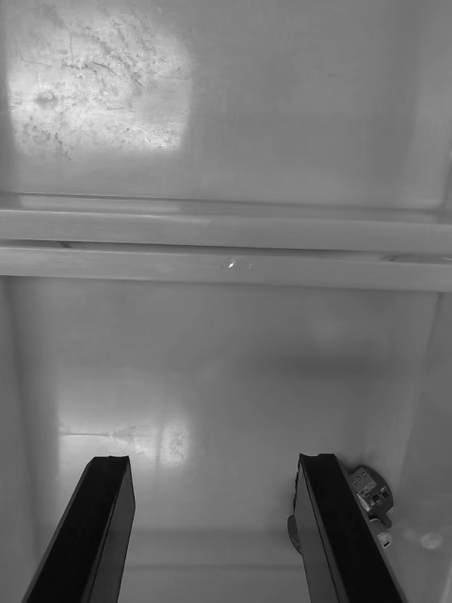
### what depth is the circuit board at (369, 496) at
29.7 centimeters

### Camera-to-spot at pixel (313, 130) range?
22.8 centimeters

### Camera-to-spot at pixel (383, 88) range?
22.3 centimeters

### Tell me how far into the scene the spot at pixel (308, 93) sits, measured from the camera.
22.3 centimeters

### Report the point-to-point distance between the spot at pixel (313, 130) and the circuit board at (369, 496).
28.2 centimeters

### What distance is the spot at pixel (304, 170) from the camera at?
23.4 centimeters

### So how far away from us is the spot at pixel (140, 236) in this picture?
18.0 centimeters

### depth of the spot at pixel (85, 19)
20.8 centimeters

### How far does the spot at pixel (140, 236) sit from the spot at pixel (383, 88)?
17.5 centimeters

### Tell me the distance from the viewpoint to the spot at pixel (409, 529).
29.2 centimeters

